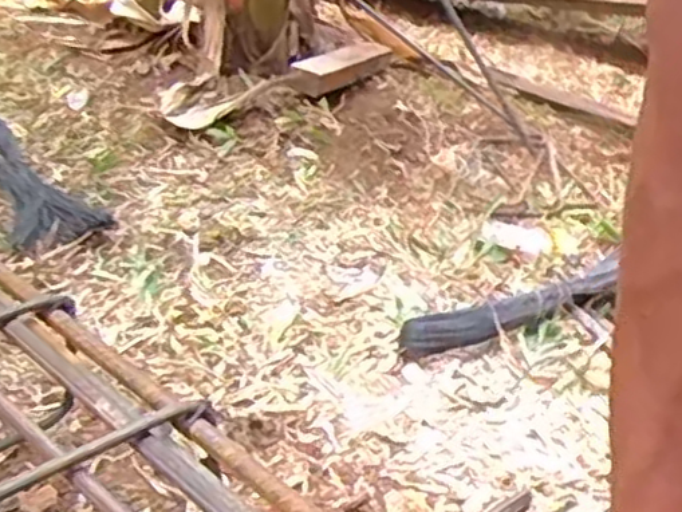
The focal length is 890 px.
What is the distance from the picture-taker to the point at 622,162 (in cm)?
142.5

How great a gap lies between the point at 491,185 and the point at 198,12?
527 mm

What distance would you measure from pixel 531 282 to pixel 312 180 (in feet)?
1.117

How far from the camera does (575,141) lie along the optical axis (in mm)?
1487

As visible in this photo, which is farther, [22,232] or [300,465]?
[22,232]

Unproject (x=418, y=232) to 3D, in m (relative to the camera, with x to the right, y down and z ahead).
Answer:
(0.097, -0.029, 1.115)

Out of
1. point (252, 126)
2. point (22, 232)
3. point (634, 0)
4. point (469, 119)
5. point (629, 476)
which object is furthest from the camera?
point (634, 0)

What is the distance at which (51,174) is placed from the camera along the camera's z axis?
1164mm

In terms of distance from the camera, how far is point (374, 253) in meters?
1.080

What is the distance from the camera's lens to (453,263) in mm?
1076

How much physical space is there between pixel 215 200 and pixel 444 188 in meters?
0.324

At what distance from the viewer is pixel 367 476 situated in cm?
74.3

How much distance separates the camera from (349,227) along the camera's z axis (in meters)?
1.135

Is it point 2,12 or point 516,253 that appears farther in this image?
point 2,12

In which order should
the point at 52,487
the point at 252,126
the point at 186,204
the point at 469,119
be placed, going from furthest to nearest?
1. the point at 469,119
2. the point at 252,126
3. the point at 186,204
4. the point at 52,487

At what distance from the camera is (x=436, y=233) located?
1.124 meters

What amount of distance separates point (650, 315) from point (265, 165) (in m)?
1.027

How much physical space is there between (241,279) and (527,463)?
39.6 cm

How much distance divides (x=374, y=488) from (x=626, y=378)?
1.675 ft

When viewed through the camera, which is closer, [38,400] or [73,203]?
[38,400]

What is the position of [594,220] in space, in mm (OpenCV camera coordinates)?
(341, -48, 1201)

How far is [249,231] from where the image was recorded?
3.618 feet

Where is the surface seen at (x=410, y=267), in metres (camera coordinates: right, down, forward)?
(0.083, 0.014, 1.059)
